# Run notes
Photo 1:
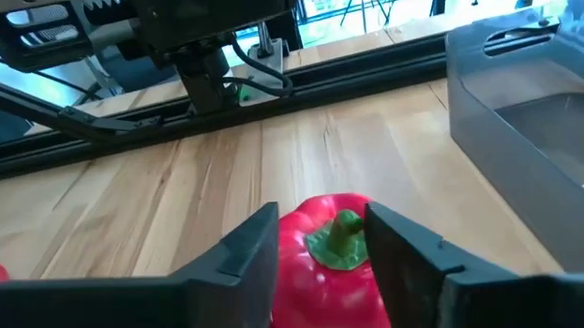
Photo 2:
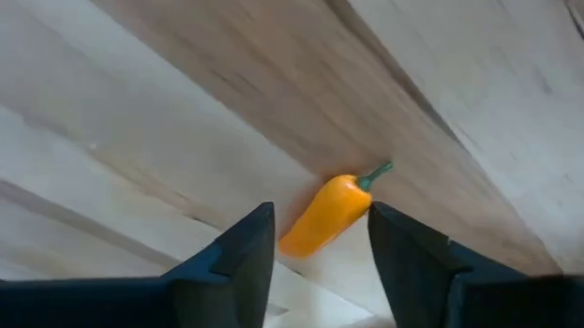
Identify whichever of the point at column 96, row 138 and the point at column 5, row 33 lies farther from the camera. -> The point at column 96, row 138
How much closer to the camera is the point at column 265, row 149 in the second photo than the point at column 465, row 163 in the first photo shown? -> 12.7 centimetres
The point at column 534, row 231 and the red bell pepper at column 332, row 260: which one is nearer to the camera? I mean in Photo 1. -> The red bell pepper at column 332, row 260
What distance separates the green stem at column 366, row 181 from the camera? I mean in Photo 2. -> Roughly 10.7 centimetres
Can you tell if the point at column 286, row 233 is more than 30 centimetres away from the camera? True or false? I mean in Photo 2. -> False
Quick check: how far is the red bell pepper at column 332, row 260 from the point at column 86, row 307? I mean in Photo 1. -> Roughly 9.0 centimetres
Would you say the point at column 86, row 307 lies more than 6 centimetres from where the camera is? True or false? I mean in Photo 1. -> False
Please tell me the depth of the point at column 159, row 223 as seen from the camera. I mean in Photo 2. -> Roughly 13.7 centimetres
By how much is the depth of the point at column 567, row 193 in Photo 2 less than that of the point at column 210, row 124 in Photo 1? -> 24.7 centimetres
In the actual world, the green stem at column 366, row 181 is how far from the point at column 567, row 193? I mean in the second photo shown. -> Roughly 7.6 centimetres
